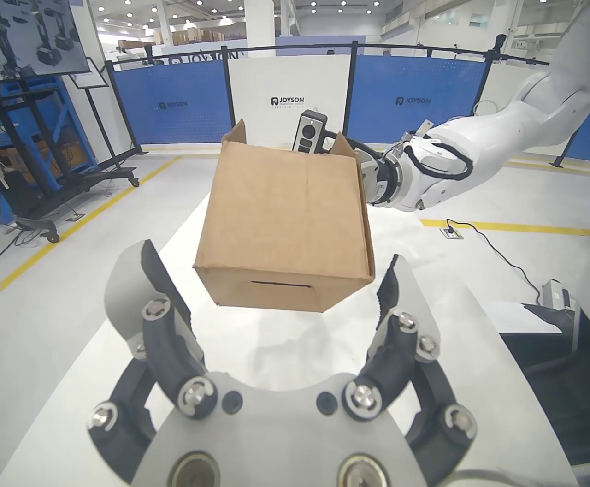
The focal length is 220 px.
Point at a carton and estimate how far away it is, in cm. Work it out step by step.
Location: (285, 222)
Opposite edges: (203, 228), (368, 222)
Size in the image = √((368 - 203)² + (228 - 222)²) = 165 px
True size ≈ 7.8 cm
Depth = focal length × true size / size in the image = 220 × 7.8 / 165 = 10.4 cm
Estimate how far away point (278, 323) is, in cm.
32.6
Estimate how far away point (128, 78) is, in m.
2.644
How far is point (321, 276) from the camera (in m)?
0.095
